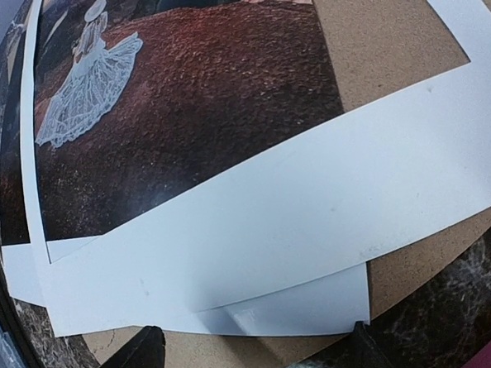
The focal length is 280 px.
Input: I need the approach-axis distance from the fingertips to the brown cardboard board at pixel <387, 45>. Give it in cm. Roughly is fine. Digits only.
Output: 4
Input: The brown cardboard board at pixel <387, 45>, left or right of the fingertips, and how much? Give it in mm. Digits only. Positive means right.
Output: 50
